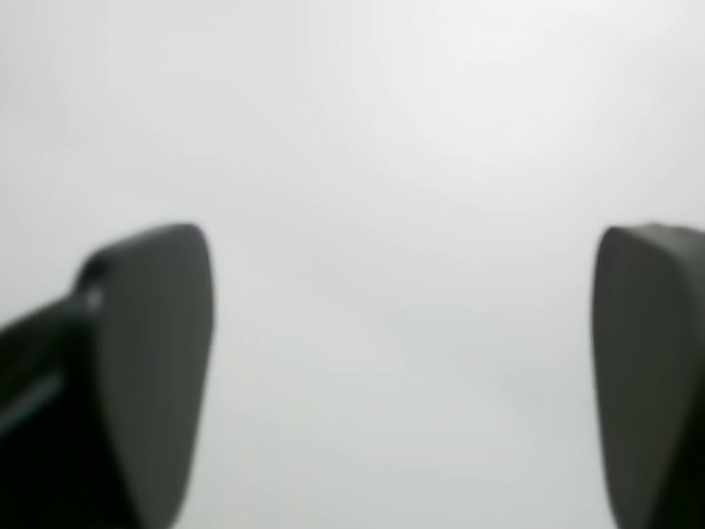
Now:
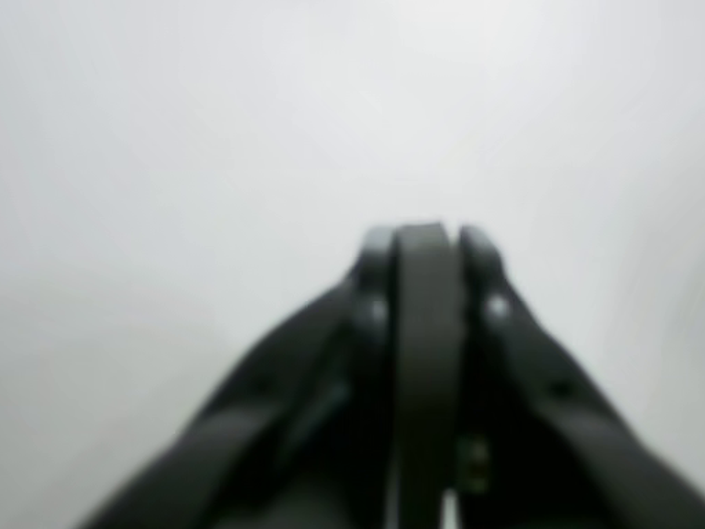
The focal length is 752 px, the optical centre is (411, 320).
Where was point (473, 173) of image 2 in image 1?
[372, 322]
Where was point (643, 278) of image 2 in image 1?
[513, 376]
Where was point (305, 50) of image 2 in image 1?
[243, 260]
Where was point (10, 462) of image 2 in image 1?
out of view
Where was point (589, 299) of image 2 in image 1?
[473, 400]
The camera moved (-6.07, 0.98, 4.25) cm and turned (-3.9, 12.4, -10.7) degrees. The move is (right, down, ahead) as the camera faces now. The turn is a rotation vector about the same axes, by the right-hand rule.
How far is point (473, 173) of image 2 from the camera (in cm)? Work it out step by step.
In image 1: (372, 322)
Lens distortion: small
With the camera's turn undone = (372, 322) rotated by (3.9, -12.4, 10.7) degrees = (210, 247)
Disparity in x = 210 - 473 = -263 px
Pixels from centre = 210 - 411 = -201 px
Depth = (focal length · move right - pixels from centre · move ahead) / disparity = (752 · (-6.07) - (-201) · 4.25) / (-263) = (-4564.64 - (-854.25)) / (-263) = -3710.39 / (-263) = 14.1 cm
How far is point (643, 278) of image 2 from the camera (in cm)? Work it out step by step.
In image 1: (513, 376)
Lens distortion: small
With the camera's turn undone = (513, 376) rotated by (3.9, -12.4, 10.7) degrees = (343, 327)
Disparity in x = 343 - 643 = -300 px
Pixels from centre = 343 - 411 = -68 px
Depth = (focal length · move right - pixels from centre · move ahead) / disparity = (752 · (-6.07) - (-68) · 4.25) / (-300) = (-4564.64 - (-289)) / (-300) = -4275.64 / (-300) = 14.3 cm
